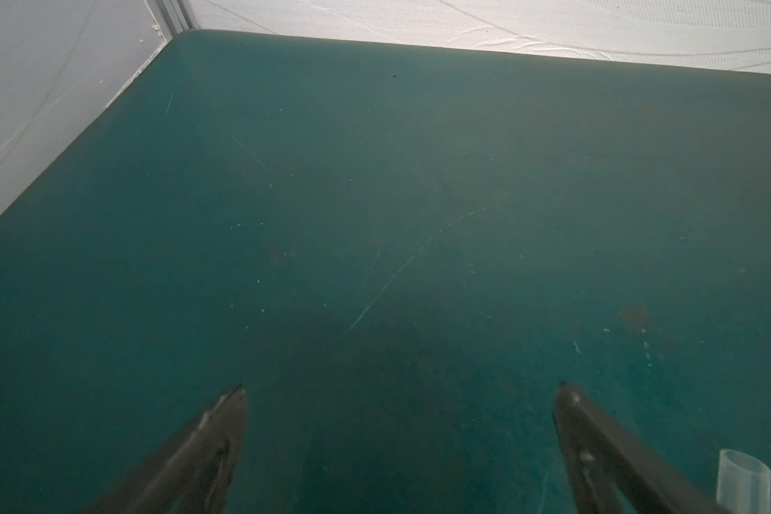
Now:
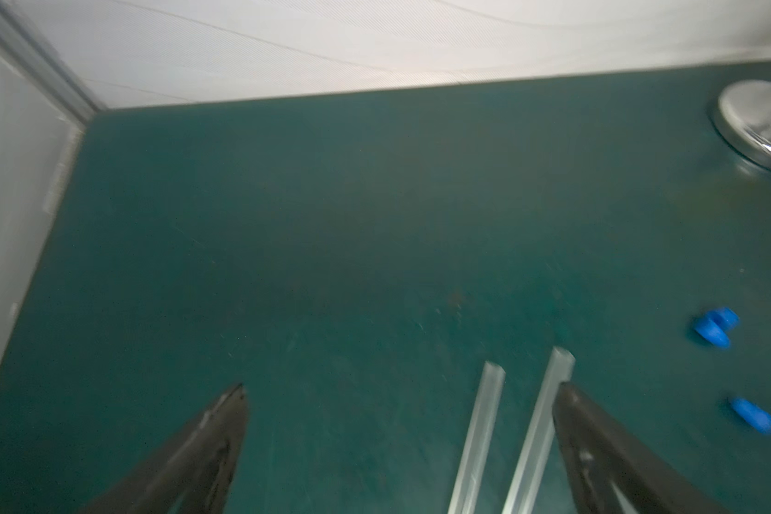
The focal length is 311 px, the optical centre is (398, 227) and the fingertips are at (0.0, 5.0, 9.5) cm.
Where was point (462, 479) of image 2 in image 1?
out of view
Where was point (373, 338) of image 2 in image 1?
[492, 346]
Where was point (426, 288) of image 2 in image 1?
[581, 290]
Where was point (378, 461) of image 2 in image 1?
out of view
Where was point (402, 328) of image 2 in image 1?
[543, 343]
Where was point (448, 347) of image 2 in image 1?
[633, 399]
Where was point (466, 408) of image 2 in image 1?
out of view
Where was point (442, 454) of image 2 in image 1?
out of view
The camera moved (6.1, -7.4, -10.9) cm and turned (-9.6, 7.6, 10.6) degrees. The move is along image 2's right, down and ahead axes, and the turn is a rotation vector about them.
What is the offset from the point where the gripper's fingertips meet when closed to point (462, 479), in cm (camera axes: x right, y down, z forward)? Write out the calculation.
Same point in image 1: out of view, so can't triangulate
Estimated depth ≈ 24.8 cm
Right of the camera ≈ 5.1 cm
Down from the camera ≈ 18.9 cm
Offset = (right, down, depth) - fingertips = (5.1, 18.9, 24.8) - (0.0, 5.0, 9.5) = (5.1, 13.9, 15.3) cm
Is that point where the fingertips would close? no
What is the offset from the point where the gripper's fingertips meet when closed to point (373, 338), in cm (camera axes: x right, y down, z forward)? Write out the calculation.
Same point in image 1: (492, 346)
Lens distortion: small
With the camera's turn undone = (492, 346) rotated by (9.6, -7.6, -10.6) degrees = (460, 273)
Shift in x = 460 - 373 = 87 px
Pixels from centre = 460 - 398 = 62 px
Depth = (focal length × move right - pixels from centre × move ahead) / shift = (311 × 6.1 - 62 × (-10.9)) / 87 = (1897.1 - (-675.8)) / 87 = 2572.9 / 87 = 29.6 cm
Right of the camera ≈ -2.5 cm
Down from the camera ≈ 10.0 cm
Offset = (right, down, depth) - fingertips = (-2.5, 10.0, 29.6) - (0.0, 5.0, 9.5) = (-2.5, 5.0, 20.1) cm
Is that point where the fingertips would close? no
